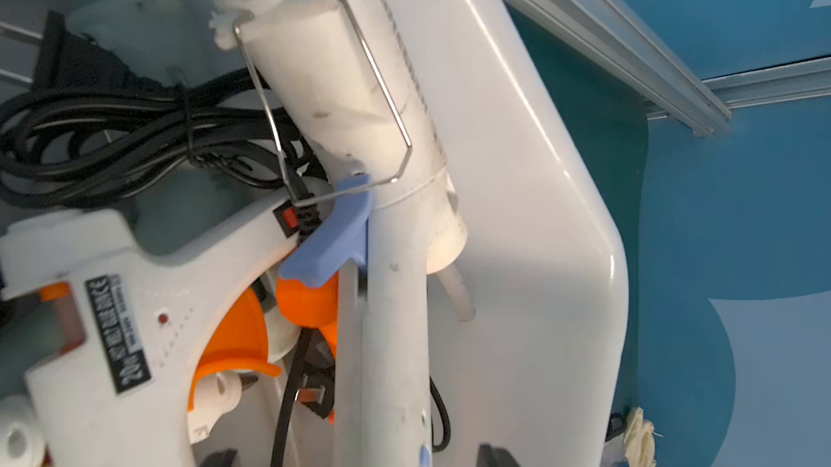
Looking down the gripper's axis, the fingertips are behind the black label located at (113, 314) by 3 centimetres.
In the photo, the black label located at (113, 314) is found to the left of the gripper.
